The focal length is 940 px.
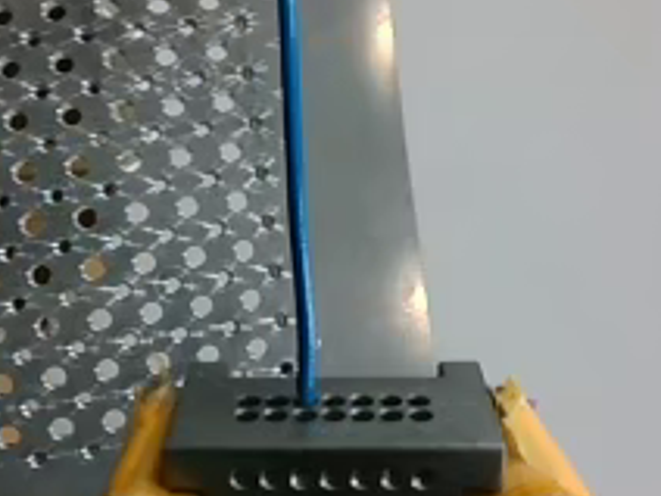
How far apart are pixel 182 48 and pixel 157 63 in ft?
0.038

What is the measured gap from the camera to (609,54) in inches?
16.62

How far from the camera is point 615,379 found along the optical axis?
16.89 inches

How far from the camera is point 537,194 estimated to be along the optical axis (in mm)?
416

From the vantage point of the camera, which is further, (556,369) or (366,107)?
(556,369)

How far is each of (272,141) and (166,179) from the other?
0.045 metres

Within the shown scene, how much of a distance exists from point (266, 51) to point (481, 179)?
0.108 meters

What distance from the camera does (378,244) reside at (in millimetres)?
385

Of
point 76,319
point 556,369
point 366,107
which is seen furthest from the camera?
point 556,369

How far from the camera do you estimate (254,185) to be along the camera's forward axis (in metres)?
0.375

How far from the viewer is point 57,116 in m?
0.363

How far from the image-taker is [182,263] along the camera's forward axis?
1.213ft

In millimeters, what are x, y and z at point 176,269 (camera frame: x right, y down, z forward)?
(-61, 9, 369)

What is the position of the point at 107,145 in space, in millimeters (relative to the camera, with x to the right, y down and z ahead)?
(-87, -40, 366)

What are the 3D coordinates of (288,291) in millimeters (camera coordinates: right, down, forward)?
(-17, 18, 376)

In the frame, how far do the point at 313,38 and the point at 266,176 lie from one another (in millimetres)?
59

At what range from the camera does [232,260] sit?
14.69 inches

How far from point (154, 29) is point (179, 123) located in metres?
0.037

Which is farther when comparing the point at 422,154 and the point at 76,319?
the point at 422,154

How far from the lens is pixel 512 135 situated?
0.413 m

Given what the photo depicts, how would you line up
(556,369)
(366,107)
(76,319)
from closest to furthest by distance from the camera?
1. (76,319)
2. (366,107)
3. (556,369)

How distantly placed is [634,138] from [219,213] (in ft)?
0.627
